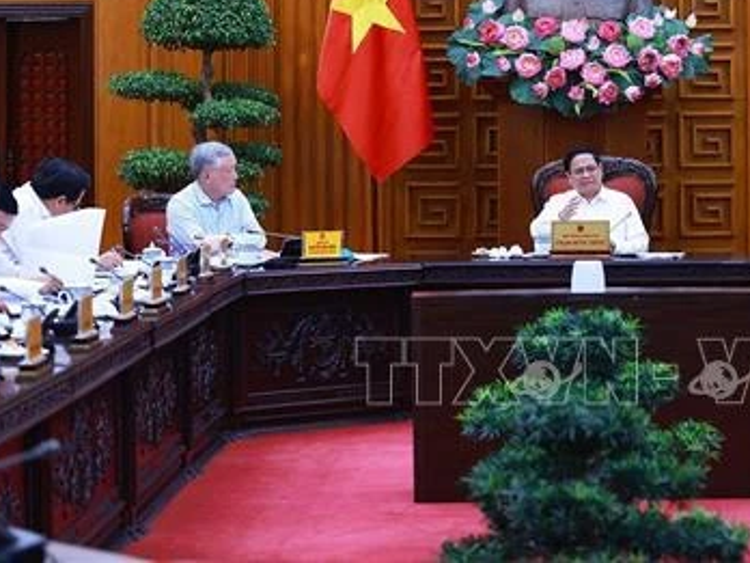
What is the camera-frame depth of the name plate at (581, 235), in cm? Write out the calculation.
Edge pixels: (550, 237), (610, 238)
Actual size across the view ≈ 22.1 cm
Apparent size = √((610 − 550)² + (238 − 237)²) = 60 px
Focal length ≈ 1890 px
Distance = focal length × actual size / apparent size = 1890 × 22.1 / 60 = 696.1 cm
